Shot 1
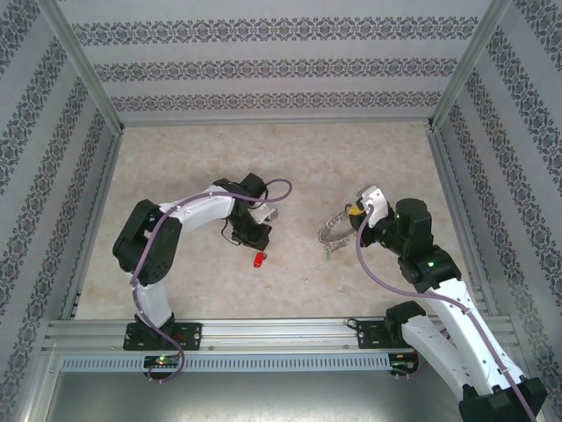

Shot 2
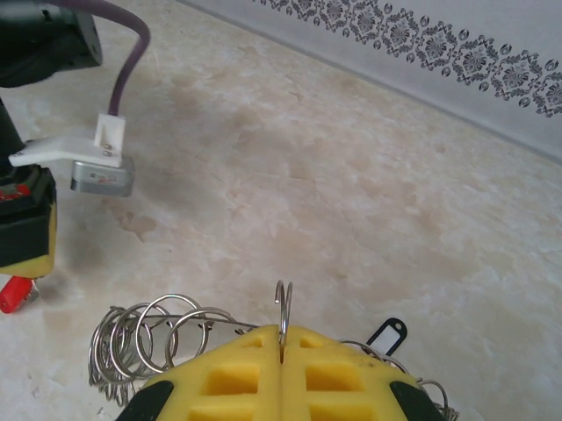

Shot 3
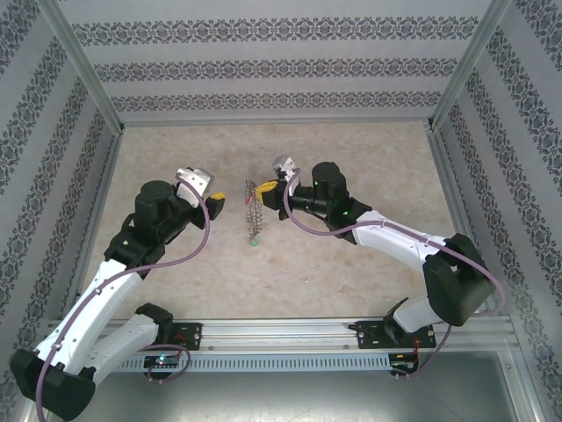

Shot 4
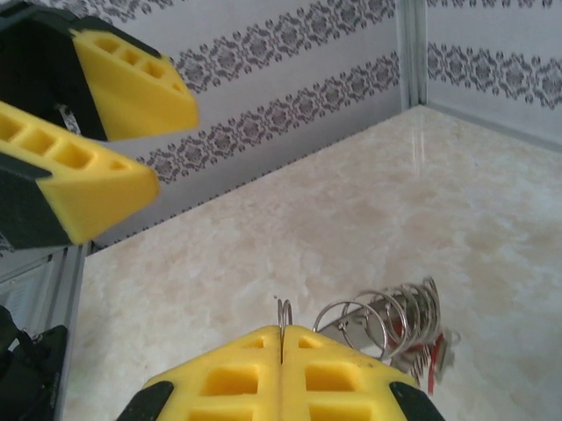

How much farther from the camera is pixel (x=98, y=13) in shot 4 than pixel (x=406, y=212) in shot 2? 0.088 metres
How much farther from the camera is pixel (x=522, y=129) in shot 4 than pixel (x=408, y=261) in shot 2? 0.185 metres
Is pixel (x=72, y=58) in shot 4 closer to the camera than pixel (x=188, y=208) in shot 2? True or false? true
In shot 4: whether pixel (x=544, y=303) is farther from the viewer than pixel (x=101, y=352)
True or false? false
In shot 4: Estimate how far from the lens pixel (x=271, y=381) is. ~0.064 metres
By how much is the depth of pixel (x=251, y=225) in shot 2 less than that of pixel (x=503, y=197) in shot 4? 0.064 metres
